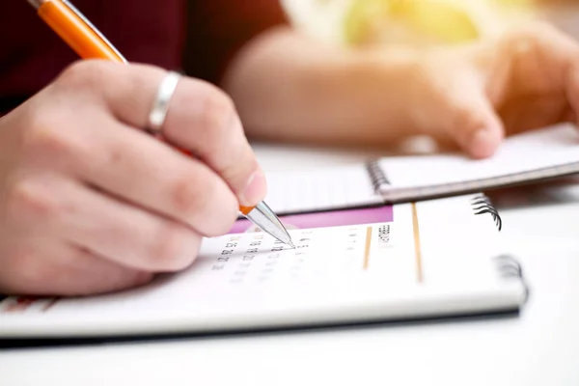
What is the depth value of the silver ring? (in centimeters) Roughly is fine.
Answer: 28cm
The spot at (70, 15): less than 65cm from camera? Write 1 for yes and 0 for no.
Answer: 1
I'd like to know the distance between the silver ring located at (162, 101) and the spot at (0, 263). (in centimeters) Roughly is fine.
Answer: 8cm
how far apart the spot at (145, 104) and the spot at (58, 294)
(in centimeters) Roughly is fine.
Answer: 7cm
please estimate depth for the spot at (58, 294)
(in centimeters) Roughly is fine.
Answer: 30cm
